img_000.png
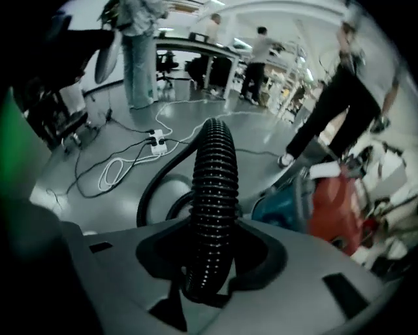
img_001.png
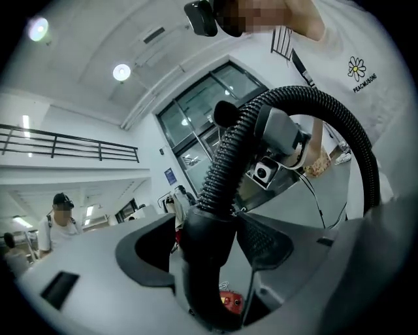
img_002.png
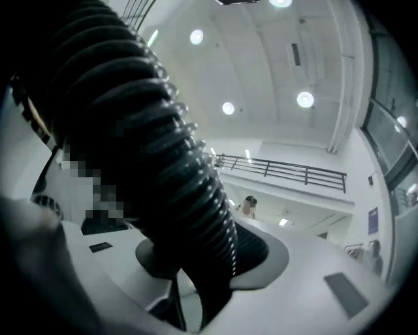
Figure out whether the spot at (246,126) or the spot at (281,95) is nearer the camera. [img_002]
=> spot at (281,95)
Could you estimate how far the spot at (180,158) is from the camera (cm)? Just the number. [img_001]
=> 315
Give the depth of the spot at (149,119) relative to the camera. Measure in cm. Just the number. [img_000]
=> 79
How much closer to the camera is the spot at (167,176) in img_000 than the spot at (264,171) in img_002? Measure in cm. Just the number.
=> 261
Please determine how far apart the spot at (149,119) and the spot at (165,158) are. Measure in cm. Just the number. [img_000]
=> 54
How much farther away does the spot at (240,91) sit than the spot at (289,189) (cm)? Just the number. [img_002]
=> 145
